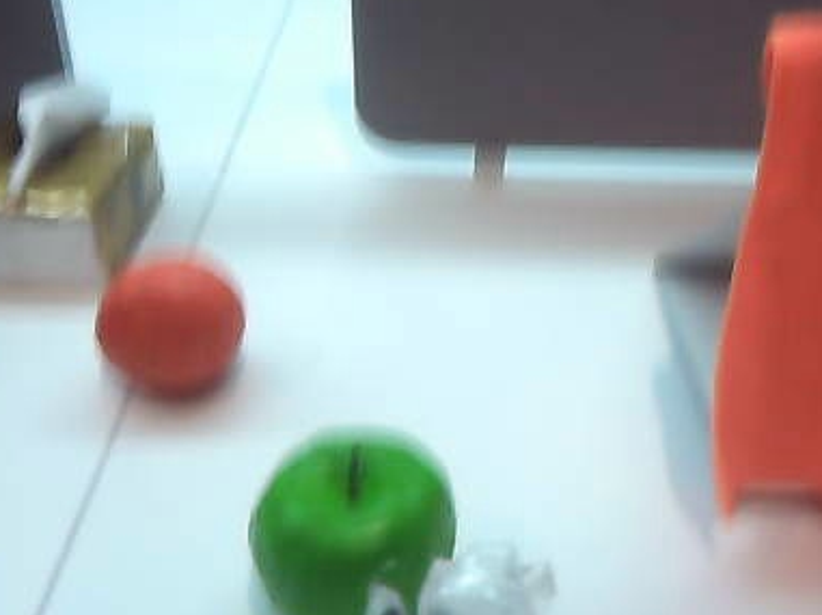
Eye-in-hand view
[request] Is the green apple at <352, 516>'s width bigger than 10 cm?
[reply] nope
